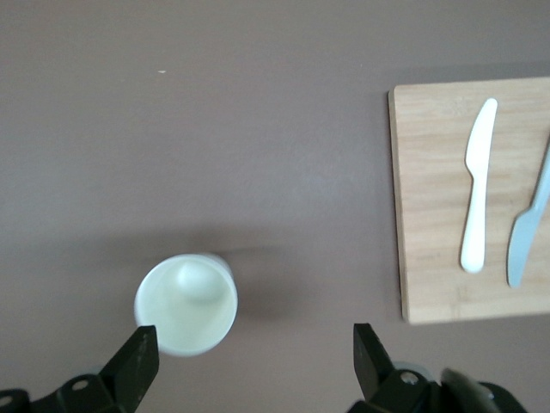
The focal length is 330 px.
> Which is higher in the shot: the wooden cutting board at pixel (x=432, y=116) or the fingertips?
the wooden cutting board at pixel (x=432, y=116)
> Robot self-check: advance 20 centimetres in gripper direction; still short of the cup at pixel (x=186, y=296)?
no
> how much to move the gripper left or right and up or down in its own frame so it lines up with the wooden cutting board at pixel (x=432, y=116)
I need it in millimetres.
right: 168 millimetres / up: 131 millimetres
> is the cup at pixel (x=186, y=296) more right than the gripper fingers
no
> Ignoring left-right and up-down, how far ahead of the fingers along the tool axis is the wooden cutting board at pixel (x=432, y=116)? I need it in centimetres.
about 18.0 centimetres
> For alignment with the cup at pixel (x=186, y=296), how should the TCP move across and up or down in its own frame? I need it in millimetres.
left: 75 millimetres / down: 43 millimetres
